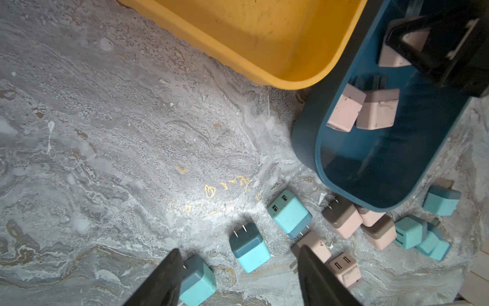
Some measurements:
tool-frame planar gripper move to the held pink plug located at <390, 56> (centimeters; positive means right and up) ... 17.9, 9.5
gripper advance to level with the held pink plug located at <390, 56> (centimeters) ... 16.9
